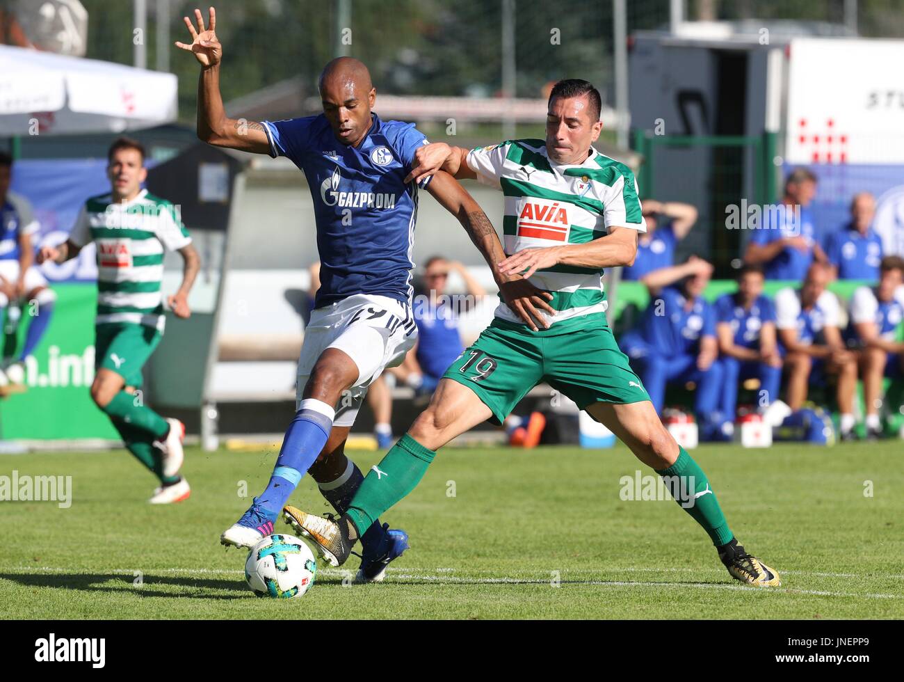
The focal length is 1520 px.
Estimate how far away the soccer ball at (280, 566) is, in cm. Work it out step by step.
Opposite edges: (244, 566), (317, 566)
Real span: about 30.2 cm
Apparent span = 317 - 244 = 73 px
Distance = focal length * real span / apparent span = 1520 * 30.2 / 73 = 628.8 cm
